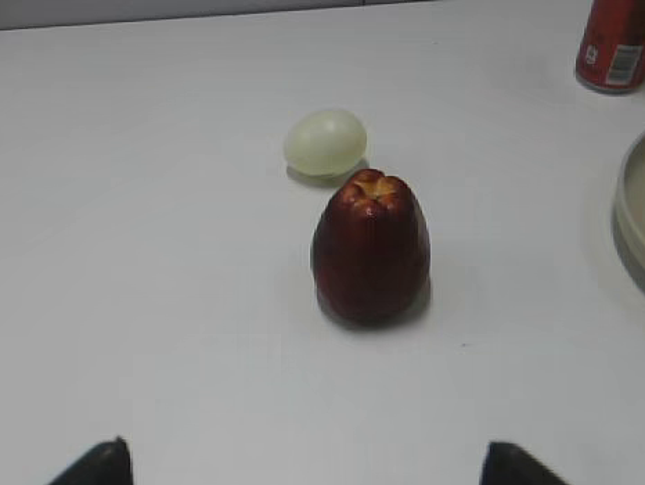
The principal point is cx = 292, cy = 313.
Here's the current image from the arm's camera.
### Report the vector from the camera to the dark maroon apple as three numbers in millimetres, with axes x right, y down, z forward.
44, -41, 371

